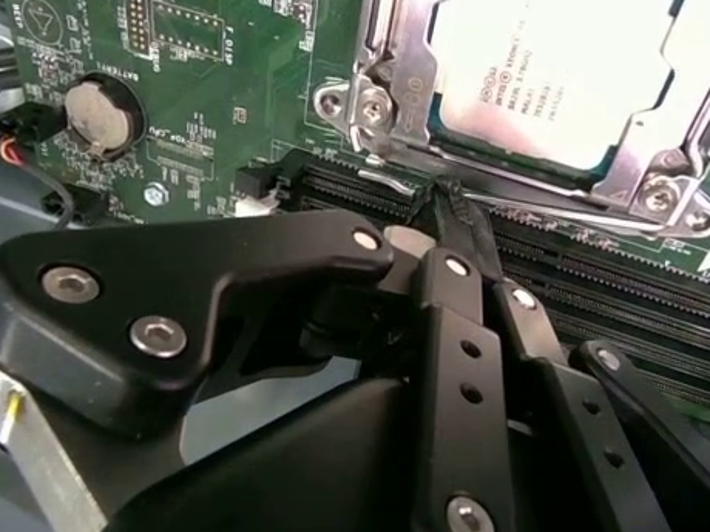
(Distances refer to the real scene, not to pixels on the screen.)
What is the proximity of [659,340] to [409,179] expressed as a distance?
0.265 ft

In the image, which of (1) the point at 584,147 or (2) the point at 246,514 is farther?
(1) the point at 584,147

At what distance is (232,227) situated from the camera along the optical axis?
0.328 feet

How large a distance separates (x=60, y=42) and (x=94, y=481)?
14.8 centimetres

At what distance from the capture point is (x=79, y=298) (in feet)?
0.249

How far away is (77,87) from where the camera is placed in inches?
6.87

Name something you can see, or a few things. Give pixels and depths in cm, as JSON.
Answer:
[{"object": "motherboard", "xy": [147, 20], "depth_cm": 16.2}, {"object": "round coin battery", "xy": [96, 114], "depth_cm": 17.8}]

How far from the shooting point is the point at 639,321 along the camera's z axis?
15.9cm

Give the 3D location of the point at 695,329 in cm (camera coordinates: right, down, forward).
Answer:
(9.0, 1.7, 15.4)

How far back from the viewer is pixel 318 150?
166 mm

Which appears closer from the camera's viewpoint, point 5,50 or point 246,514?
point 246,514

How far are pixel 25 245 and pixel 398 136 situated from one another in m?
0.091

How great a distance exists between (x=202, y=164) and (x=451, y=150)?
0.077 metres

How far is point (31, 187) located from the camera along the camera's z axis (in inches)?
8.53

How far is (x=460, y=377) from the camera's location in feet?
0.284

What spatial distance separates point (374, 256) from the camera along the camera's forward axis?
0.110 m

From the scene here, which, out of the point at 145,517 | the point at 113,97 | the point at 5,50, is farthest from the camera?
the point at 5,50

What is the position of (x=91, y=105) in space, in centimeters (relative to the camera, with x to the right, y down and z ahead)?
(-7.3, -4.5, 17.6)
